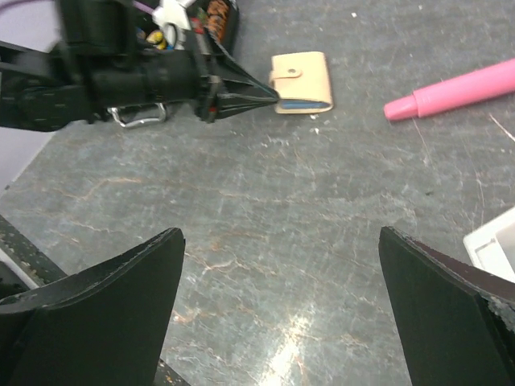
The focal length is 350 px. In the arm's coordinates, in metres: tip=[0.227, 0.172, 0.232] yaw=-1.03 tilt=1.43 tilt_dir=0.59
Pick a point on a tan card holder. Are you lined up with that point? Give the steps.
Tan card holder: pixel (298, 76)
Where the gripper would land if it went straight down: (359, 324)
Gap right in the image ≈ -0.041 m
Gap up in the image ≈ 0.316 m
Image right, in the arm's axes = (cos(yaw), sin(yaw)) = (cos(-1.03), sin(-1.03)) = (0.515, -0.857)
Image up, in the arm's axes = (-sin(yaw), cos(yaw)) = (0.857, 0.515)
Move = gap right × image right + gap up × image up = -0.041 × (0.515, -0.857) + 0.316 × (0.857, 0.515) = (0.250, 0.198) m
New position = tip + move = (0.227, 0.172) + (0.250, 0.198) = (0.477, 0.370) m
Distance to move = √(0.250² + 0.198²) = 0.319 m
Lined up (within 0.02 m)? 0.319 ≥ 0.02, so no
